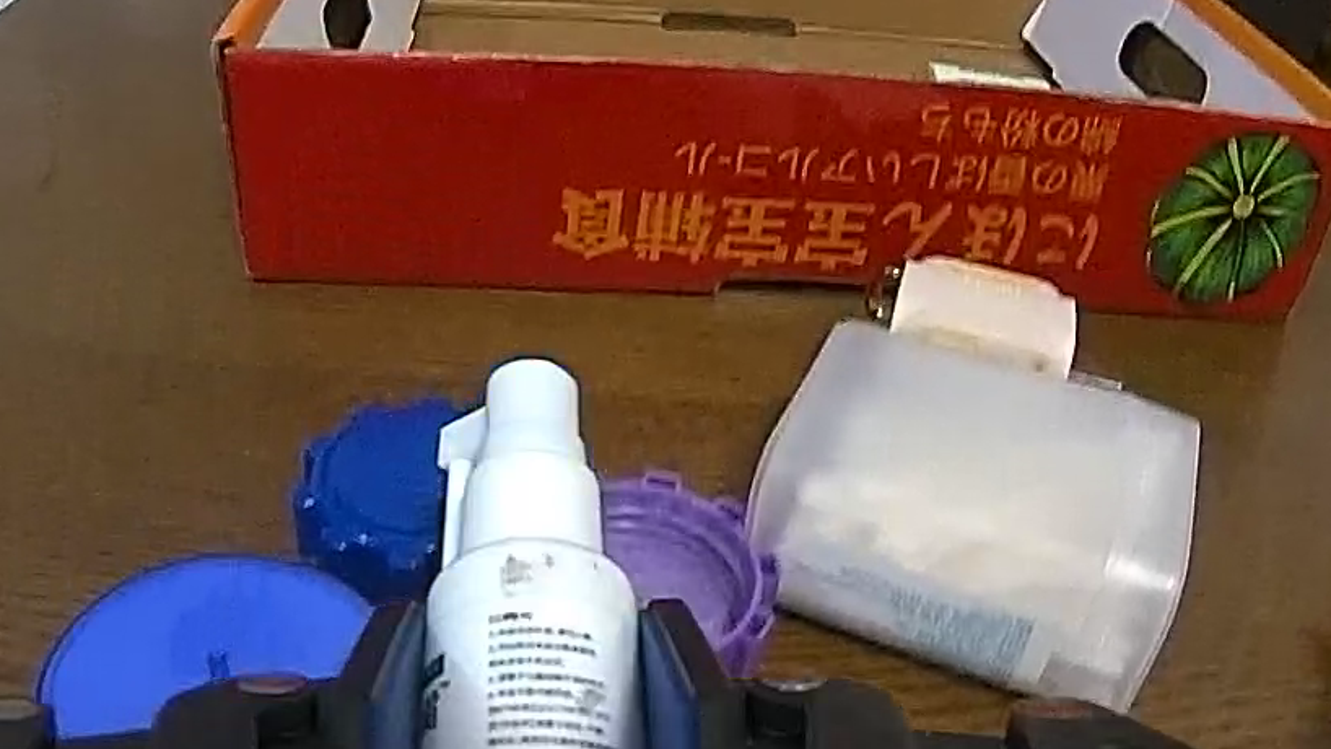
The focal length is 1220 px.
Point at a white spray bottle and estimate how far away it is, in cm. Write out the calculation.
Position in the image: (536, 679)
Edge pixels: (428, 662), (637, 662)
Size in the image = 637 − 428 = 209 px
Actual size ≈ 2.4 cm
Depth = focal length × actual size / size in the image = 1220 × 2.4 / 209 = 14.0 cm
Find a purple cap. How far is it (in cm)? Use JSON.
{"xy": [690, 549], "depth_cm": 22.3}
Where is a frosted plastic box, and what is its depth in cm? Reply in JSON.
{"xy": [983, 557], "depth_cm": 20.6}
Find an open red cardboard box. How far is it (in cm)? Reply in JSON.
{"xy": [772, 207], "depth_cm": 31.5}
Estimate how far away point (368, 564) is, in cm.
22.9
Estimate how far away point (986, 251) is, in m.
0.322
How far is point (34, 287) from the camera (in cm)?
33.2
